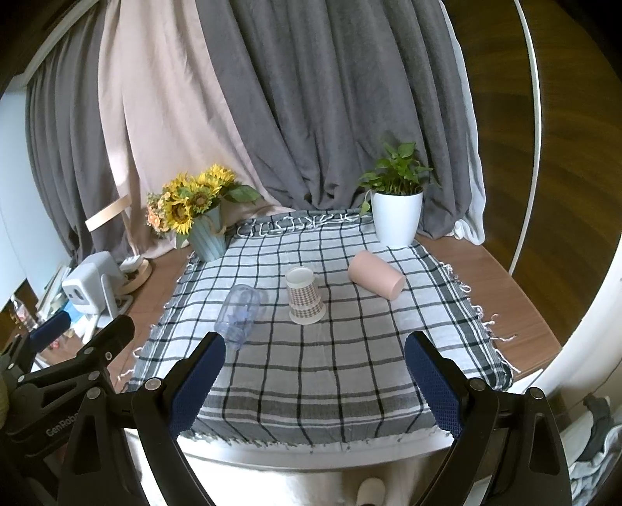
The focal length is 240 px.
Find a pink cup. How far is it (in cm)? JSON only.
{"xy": [368, 271], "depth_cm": 46.5}
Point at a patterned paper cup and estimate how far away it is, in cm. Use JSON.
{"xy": [307, 308], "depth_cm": 42.9}
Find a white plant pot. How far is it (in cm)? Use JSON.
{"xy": [396, 215], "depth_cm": 55.4}
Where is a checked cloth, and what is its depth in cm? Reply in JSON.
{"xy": [333, 380], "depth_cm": 34.1}
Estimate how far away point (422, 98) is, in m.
0.45
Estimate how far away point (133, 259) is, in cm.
68.1
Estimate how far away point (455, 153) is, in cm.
48.5
